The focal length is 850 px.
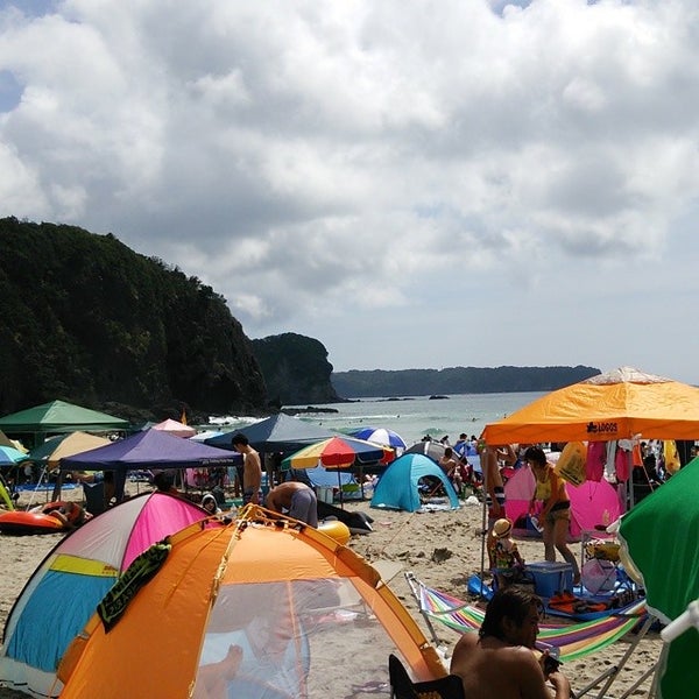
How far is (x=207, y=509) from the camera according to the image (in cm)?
744

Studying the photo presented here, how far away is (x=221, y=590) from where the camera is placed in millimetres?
4777

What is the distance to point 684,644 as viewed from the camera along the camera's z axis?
2.82 metres

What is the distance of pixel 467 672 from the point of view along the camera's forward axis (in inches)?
154

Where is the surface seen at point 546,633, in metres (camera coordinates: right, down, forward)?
(1.35, 1.93, 5.80)

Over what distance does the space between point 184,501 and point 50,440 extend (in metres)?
14.8

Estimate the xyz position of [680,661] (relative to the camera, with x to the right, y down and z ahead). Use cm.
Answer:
(110, 103, 282)

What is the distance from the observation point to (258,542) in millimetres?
4965

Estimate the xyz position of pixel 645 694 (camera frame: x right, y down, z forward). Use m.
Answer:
(2.08, 2.42, 5.95)

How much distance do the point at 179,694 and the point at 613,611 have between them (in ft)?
15.3

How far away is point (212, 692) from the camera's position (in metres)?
4.60

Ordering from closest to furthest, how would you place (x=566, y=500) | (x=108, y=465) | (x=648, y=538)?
(x=648, y=538), (x=566, y=500), (x=108, y=465)

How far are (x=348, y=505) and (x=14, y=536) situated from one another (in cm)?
749

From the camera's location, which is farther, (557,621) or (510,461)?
(510,461)

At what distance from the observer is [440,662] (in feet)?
16.4

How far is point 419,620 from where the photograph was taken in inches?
309

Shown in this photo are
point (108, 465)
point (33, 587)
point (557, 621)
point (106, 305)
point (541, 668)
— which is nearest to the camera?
point (541, 668)

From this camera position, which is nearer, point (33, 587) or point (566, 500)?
point (33, 587)

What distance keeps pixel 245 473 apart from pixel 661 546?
8773mm

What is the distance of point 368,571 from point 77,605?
237 cm

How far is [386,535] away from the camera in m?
14.0

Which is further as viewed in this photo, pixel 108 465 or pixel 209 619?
pixel 108 465

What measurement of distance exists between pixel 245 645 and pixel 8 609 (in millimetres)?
4780
